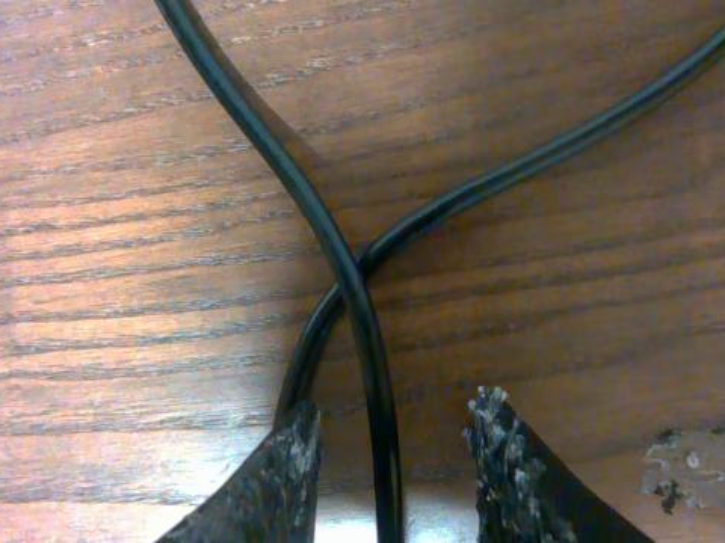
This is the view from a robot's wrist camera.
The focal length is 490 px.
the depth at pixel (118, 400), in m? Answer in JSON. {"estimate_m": 0.107}
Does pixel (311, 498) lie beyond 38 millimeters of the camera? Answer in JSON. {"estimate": true}
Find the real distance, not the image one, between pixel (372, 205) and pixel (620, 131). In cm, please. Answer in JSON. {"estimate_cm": 5.1}
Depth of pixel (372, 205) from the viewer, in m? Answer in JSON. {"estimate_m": 0.099}
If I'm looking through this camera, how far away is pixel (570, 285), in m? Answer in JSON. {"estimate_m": 0.095}
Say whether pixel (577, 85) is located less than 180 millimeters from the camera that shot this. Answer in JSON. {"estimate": true}
